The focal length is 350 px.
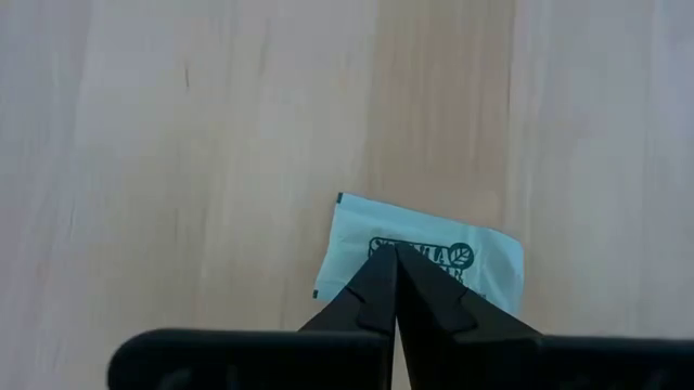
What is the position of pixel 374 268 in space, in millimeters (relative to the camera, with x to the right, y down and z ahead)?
(6, 17, 85)

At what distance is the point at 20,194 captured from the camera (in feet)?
0.325

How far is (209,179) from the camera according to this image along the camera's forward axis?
0.096m

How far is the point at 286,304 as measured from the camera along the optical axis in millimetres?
96

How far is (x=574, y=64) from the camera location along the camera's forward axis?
0.097 m

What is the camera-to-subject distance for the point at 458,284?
0.248ft

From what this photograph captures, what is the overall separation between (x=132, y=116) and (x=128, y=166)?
1.4 cm

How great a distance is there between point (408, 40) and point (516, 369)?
0.281 ft

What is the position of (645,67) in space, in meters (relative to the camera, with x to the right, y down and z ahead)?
(0.088, -0.039, 0.103)

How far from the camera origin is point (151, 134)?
10.0cm

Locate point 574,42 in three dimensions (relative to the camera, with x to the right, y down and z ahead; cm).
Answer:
(6.3, -4.4, 9.8)

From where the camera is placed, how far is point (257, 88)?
0.317 feet

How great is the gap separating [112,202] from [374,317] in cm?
8.4

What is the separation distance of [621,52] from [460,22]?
0.051 meters

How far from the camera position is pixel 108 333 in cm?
9.8

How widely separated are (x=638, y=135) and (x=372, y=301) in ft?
0.316

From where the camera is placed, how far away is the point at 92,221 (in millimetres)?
99

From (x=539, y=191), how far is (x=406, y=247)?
40 millimetres
